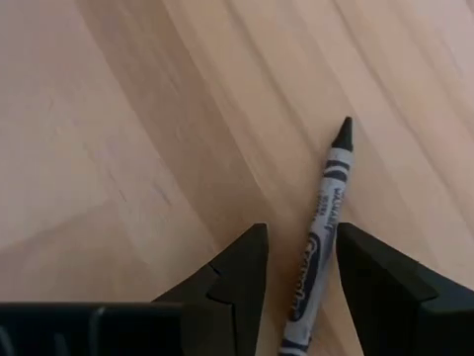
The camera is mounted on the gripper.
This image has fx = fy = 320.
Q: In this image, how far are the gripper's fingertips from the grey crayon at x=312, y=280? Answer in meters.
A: around 0.015 meters
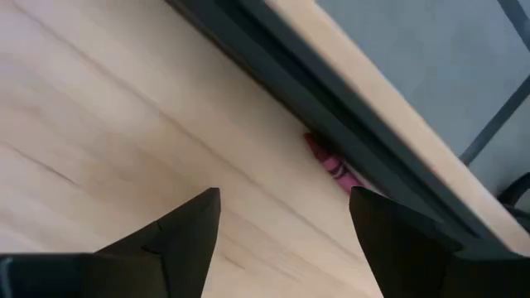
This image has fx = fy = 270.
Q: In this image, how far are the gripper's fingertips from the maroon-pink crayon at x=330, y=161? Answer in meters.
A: around 0.028 meters
